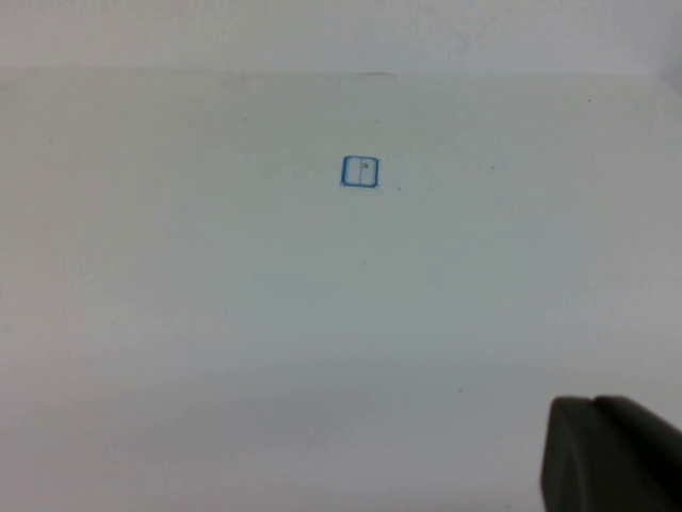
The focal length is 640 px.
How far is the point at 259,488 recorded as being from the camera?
25.1 cm

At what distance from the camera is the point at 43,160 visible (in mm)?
411

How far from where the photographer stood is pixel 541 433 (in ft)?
0.901

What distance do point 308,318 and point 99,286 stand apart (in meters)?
0.107

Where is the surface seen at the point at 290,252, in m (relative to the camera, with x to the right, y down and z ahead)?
(-0.023, -0.006, 0.355)

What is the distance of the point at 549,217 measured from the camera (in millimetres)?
393

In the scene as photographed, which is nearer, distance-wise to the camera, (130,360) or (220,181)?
(130,360)

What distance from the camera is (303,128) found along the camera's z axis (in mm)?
463

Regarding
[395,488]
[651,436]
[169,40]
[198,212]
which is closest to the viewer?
[651,436]

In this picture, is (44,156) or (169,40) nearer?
(44,156)

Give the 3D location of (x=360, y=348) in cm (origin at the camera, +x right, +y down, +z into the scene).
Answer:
(1.3, 4.0, 30.5)

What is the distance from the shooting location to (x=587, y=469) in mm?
90

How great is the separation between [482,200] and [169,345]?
0.213 m

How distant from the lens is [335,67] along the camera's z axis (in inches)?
21.08

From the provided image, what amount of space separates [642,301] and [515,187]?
0.367ft

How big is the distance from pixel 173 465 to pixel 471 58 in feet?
1.380

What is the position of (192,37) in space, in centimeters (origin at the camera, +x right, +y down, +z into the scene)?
(-11.0, -17.8, 51.1)

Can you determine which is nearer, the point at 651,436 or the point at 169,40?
the point at 651,436

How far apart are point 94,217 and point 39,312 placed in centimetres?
7.6

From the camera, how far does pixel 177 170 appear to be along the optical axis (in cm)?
41.3

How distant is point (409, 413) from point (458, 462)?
0.095 ft

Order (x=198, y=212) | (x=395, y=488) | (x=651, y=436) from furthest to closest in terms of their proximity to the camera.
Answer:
(x=198, y=212), (x=395, y=488), (x=651, y=436)

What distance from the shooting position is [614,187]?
1.385 feet
